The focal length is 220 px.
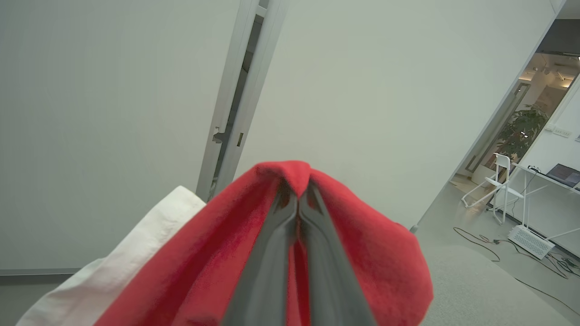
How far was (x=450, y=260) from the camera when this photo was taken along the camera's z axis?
68.0 centimetres

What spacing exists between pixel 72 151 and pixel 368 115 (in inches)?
27.59

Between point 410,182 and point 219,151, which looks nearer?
point 219,151

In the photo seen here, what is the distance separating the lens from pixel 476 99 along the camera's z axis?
2.669ft

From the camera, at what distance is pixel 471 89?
0.78m

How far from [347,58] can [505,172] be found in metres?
3.12

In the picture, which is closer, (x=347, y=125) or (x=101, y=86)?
(x=101, y=86)

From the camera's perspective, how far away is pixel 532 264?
182.1 centimetres

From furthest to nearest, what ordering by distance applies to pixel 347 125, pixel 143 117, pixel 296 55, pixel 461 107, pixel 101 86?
pixel 461 107, pixel 347 125, pixel 296 55, pixel 143 117, pixel 101 86

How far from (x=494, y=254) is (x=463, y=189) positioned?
1638mm

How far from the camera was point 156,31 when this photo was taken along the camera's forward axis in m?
0.38

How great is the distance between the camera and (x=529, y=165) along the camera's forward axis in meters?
2.42

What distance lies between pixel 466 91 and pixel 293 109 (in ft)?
2.20

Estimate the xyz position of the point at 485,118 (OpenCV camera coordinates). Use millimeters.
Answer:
(823, -183, 898)

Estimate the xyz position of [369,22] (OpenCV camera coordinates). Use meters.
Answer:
(0.190, -0.333, 0.519)

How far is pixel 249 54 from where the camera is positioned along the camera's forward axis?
0.46m

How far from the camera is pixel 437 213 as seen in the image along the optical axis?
203.2 centimetres

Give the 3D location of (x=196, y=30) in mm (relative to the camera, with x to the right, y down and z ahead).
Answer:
(-170, -245, 402)

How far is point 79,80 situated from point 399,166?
2.973ft

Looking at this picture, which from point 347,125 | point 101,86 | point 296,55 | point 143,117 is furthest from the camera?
point 347,125

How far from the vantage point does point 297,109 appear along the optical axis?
1.814 feet

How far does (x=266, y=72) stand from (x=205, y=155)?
23.5 cm

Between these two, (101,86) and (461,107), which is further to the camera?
(461,107)
